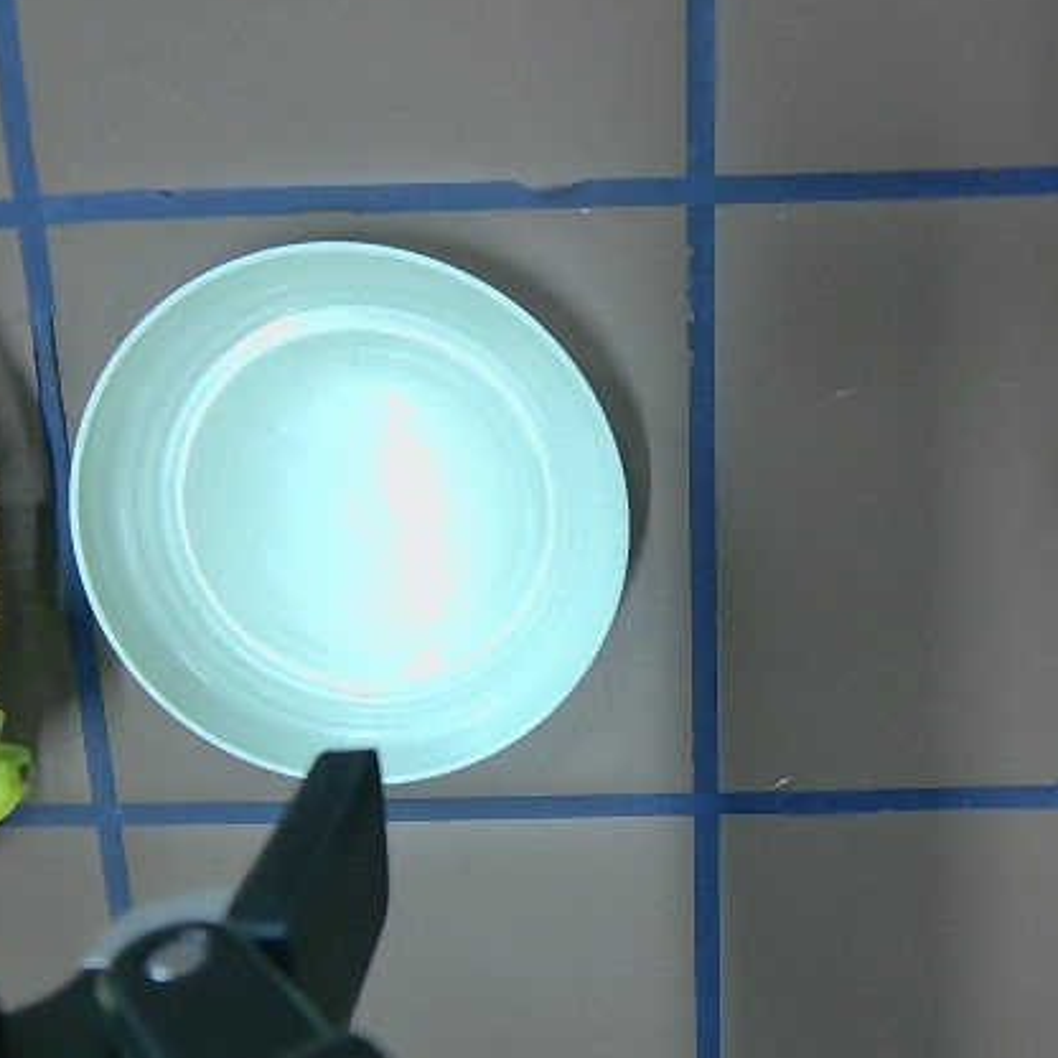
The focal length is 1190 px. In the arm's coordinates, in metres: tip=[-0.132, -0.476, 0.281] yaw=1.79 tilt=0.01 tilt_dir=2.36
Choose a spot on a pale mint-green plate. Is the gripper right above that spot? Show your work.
Pale mint-green plate: at (347, 494)
Where the gripper would land: (698, 433)
Gap right in the image ~ -0.128 m
Gap up in the image ~ -0.020 m
Image right, in the arm's axes = (cos(yaw), sin(yaw)) = (cos(1.79), sin(1.79)) = (-0.217, 0.976)
Image up, in the arm's axes = (-sin(yaw), cos(yaw)) = (-0.976, -0.217)
Move = gap right * image right + gap up * image up = -0.128 * (-0.217, 0.976) + (-0.020) * (-0.976, -0.217) = (0.047, -0.121) m
Target = tip + move = (-0.132, -0.476) + (0.047, -0.121) = (-0.085, -0.597) m
Distance to move = sqrt(0.047**2 + (-0.121)**2) = 0.130 m
Lined up (within 0.02 m)? 0.130 >= 0.02, so no
